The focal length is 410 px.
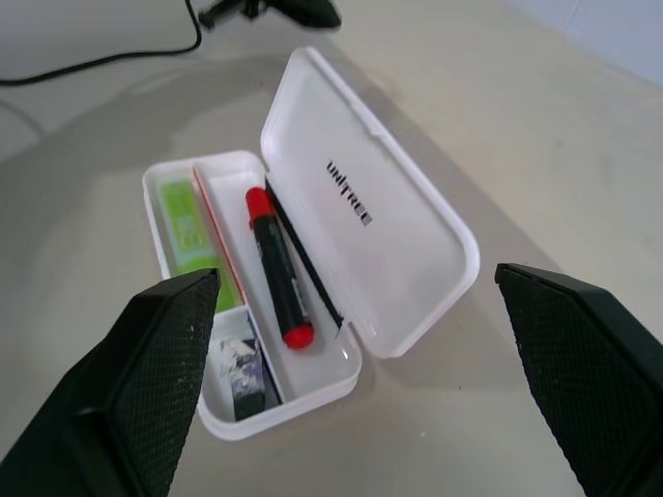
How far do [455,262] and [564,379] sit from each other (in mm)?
101

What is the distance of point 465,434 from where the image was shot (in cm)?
21.3

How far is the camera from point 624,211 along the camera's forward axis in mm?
360

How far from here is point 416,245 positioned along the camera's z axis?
0.194m

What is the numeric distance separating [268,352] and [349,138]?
13.0 centimetres

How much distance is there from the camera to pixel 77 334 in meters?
0.223

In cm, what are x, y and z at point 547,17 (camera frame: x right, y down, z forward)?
(36.2, -37.5, 66.6)

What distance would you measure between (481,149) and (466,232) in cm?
26.0

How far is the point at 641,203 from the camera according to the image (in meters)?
0.372

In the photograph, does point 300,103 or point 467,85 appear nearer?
point 300,103

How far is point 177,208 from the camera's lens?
0.891 ft

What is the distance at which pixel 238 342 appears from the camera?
0.219 meters

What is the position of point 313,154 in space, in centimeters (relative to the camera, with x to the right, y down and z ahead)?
(-0.9, -5.9, 26.5)

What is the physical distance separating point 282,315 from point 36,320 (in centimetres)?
13.7

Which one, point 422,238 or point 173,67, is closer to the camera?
point 422,238

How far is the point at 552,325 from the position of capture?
79 millimetres

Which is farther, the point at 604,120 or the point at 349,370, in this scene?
the point at 604,120
